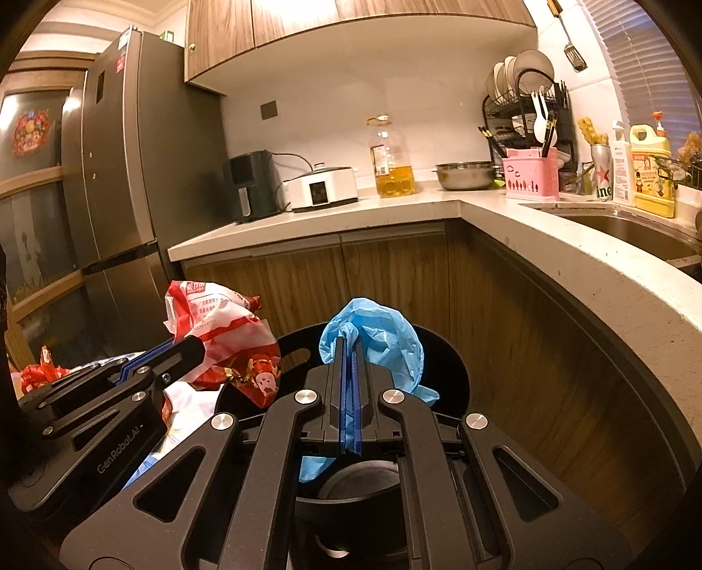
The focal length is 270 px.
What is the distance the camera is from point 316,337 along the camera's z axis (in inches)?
12.67

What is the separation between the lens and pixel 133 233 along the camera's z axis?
2.264 feet

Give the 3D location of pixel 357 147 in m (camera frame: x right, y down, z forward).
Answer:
(0.047, -0.612, 1.142)

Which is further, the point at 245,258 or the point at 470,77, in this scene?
the point at 470,77

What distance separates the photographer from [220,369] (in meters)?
0.151

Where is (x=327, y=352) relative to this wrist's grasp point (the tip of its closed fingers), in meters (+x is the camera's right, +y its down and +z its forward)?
(-0.011, 0.000, 0.001)

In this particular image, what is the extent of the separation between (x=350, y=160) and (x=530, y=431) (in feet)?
3.972

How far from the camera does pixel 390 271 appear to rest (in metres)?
0.758

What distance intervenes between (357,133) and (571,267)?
1.154 m

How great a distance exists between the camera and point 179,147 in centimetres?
85.9

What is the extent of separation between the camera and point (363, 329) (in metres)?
0.130

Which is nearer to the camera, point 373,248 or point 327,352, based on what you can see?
point 327,352

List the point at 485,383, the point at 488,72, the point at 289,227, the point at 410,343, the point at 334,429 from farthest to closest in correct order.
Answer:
the point at 488,72, the point at 289,227, the point at 485,383, the point at 410,343, the point at 334,429

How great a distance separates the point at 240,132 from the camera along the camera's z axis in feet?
3.861

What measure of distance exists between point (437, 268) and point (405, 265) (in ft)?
0.313

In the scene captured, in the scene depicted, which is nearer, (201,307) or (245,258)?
(201,307)

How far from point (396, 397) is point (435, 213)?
0.653 m

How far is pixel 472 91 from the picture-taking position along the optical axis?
37.30 inches

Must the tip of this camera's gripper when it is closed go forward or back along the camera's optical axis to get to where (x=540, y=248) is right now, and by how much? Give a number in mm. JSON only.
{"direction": "forward", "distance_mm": 127}

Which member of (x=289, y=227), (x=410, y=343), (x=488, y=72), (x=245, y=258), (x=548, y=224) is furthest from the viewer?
(x=488, y=72)

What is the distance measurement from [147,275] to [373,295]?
78.1cm

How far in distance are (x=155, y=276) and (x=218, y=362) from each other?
851 mm

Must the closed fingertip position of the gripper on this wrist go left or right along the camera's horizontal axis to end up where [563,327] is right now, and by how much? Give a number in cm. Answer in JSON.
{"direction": "right", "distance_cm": 26.6}

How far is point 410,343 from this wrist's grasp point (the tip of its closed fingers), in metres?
0.030

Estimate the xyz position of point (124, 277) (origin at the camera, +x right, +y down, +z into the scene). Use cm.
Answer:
(-85.9, -0.5, 76.6)

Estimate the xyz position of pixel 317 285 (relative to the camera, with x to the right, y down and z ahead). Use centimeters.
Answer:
(-9.1, 1.9, 80.6)

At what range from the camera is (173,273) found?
845 mm
